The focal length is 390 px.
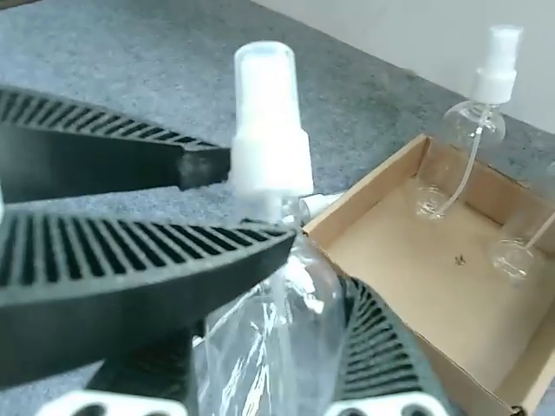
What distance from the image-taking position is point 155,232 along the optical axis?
0.275ft

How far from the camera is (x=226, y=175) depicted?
0.136m

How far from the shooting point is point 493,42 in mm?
222

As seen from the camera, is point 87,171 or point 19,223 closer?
point 19,223

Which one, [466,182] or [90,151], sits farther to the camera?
[466,182]

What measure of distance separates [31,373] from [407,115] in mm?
400

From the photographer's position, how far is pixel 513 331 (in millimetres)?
255

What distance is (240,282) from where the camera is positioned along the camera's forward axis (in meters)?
0.091

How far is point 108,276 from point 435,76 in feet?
1.475

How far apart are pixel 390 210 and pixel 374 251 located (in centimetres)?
4.6

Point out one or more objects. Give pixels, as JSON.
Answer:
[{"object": "held bottle", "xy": [279, 347]}]

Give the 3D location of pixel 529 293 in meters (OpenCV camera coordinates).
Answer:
(0.169, 0.059, 0.274)

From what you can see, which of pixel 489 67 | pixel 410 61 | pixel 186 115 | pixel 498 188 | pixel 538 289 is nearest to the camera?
pixel 489 67

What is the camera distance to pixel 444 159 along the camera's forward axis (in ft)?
0.989

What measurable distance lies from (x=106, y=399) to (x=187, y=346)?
2.2 cm

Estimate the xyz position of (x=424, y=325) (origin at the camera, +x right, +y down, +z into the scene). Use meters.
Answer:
(0.089, 0.076, 0.256)

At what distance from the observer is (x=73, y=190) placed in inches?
4.46

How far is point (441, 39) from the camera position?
0.413 m
